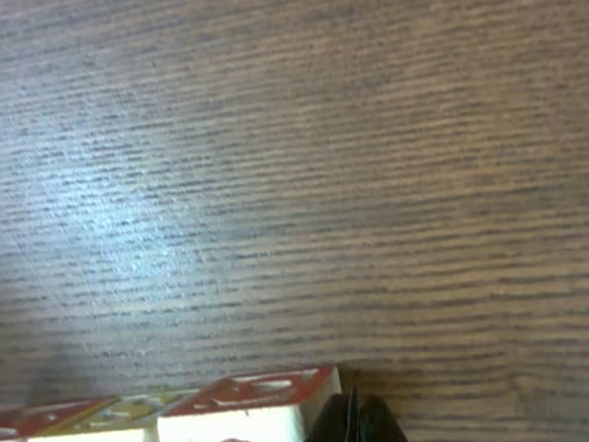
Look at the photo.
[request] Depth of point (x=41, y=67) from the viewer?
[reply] ~0.147 meters
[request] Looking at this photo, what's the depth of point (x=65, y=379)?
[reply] ~0.142 meters
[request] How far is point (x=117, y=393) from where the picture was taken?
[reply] ~0.137 meters
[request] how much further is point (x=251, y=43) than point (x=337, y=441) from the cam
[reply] ~0.056 meters
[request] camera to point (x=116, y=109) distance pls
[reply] ~0.139 meters
